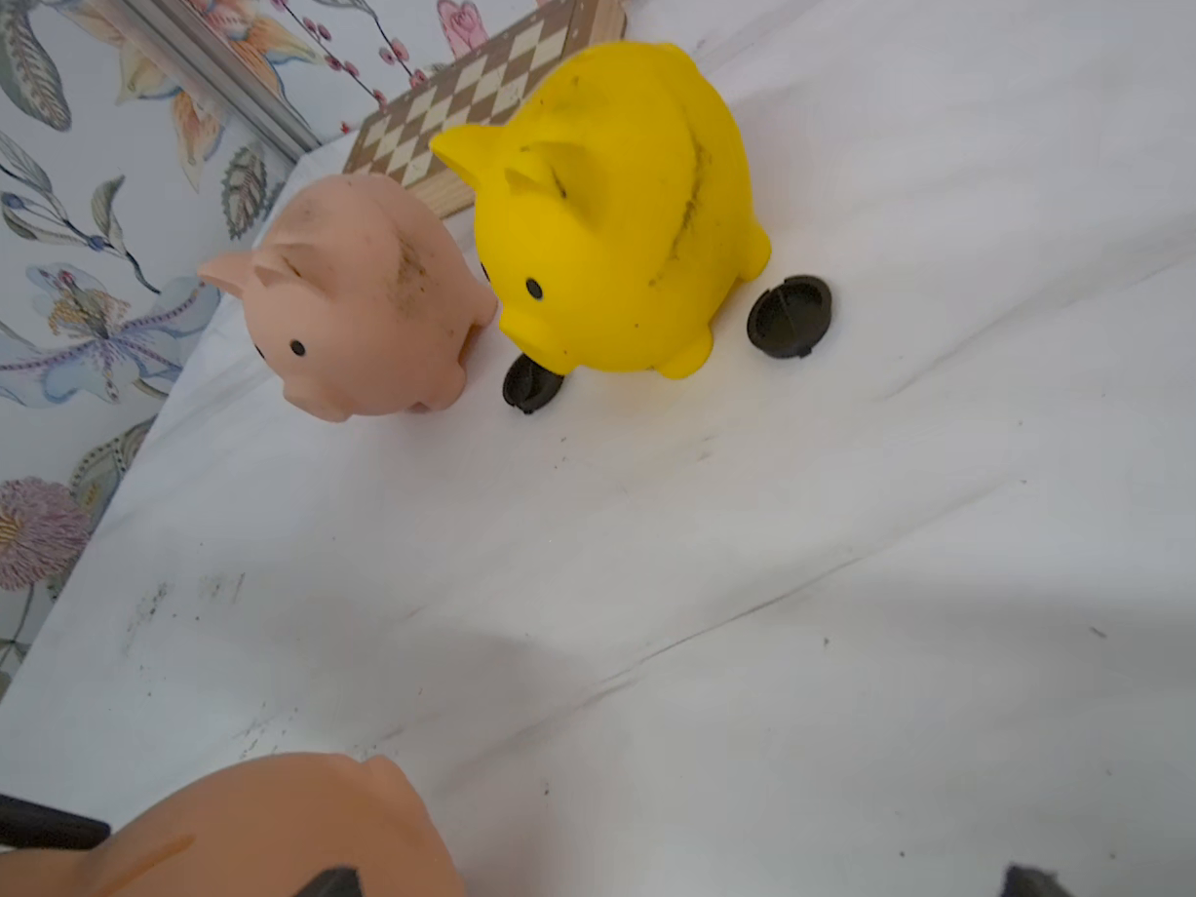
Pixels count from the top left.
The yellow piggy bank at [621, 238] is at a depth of 21.9 cm.
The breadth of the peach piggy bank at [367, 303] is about 10.7 cm.
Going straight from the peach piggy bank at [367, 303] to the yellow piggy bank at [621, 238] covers 15.3 cm.
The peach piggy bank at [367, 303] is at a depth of 30.6 cm.
